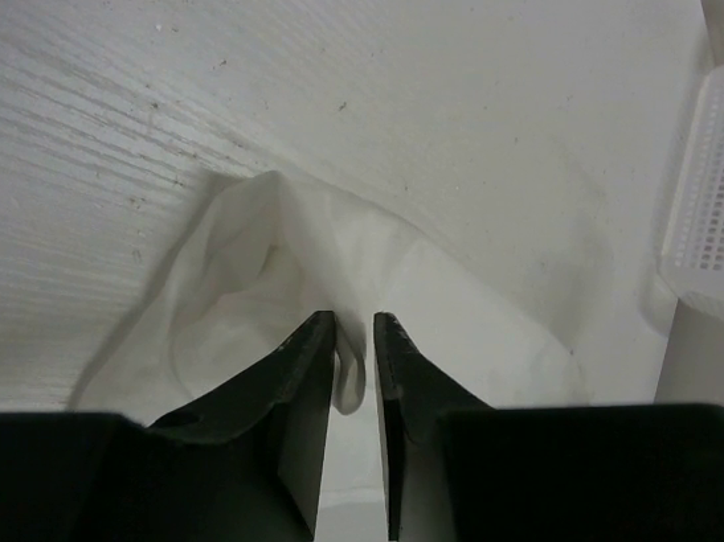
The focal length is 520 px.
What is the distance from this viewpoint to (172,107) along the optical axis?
0.159m

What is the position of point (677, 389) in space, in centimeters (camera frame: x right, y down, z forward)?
(46.4, 17.5, 75.0)

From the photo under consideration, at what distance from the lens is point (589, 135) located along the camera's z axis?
396 mm

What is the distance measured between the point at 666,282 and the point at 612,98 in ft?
1.009

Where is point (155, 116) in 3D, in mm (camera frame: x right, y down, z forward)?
(-62, -47, 156)

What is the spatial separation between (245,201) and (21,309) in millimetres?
76

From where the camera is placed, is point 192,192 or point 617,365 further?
point 617,365

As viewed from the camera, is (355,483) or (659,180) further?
(659,180)

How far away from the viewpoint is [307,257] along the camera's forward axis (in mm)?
205

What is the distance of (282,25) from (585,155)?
29.7cm

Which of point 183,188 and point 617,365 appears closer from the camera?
point 183,188

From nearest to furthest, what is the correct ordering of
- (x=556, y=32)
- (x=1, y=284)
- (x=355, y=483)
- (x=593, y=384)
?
1. (x=1, y=284)
2. (x=355, y=483)
3. (x=556, y=32)
4. (x=593, y=384)

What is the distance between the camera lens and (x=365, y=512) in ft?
0.883

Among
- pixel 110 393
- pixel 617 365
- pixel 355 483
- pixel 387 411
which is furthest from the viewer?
pixel 617 365

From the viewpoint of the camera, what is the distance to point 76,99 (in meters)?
0.139

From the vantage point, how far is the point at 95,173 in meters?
0.147

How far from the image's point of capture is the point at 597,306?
47.6cm

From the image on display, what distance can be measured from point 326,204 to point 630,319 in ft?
1.573

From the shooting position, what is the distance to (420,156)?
0.250m

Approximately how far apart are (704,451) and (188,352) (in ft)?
0.543

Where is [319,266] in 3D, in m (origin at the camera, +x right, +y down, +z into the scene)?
(-0.017, -0.002, 0.210)

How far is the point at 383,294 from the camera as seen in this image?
246mm

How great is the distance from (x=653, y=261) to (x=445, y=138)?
17.73 inches
